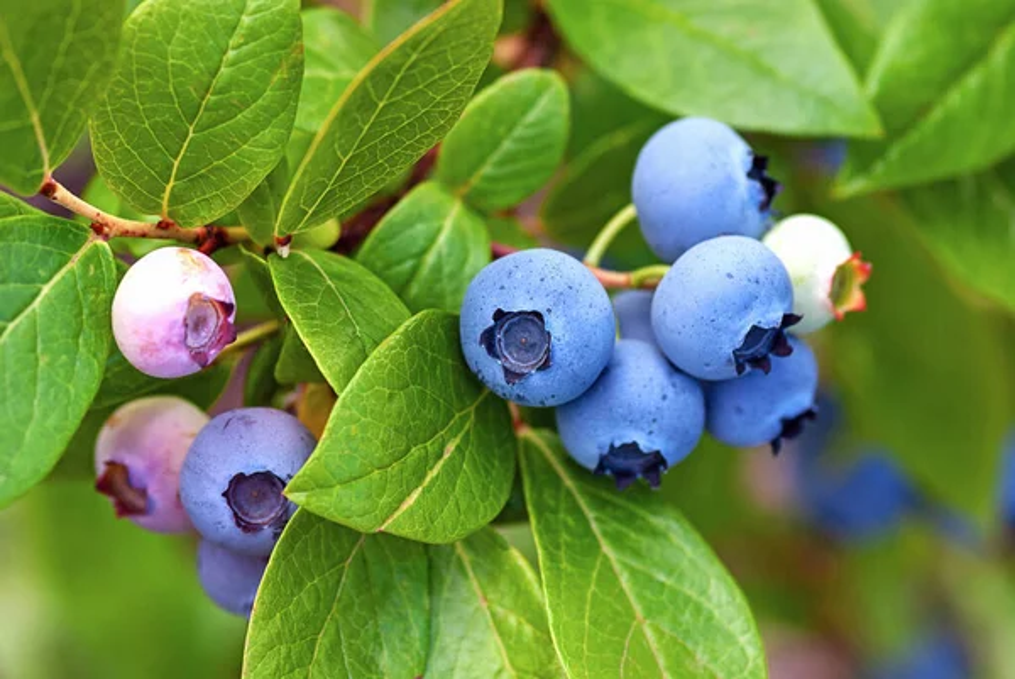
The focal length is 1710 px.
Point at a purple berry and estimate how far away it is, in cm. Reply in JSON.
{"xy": [244, 476], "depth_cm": 16.8}
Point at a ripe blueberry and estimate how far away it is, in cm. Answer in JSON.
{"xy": [537, 327], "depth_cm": 16.7}
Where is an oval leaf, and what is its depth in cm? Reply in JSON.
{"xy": [413, 442], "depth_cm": 16.5}
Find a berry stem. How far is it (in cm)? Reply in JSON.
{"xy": [136, 227], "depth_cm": 16.6}
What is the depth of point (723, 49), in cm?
22.0
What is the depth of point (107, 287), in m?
0.160
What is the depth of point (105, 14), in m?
0.148
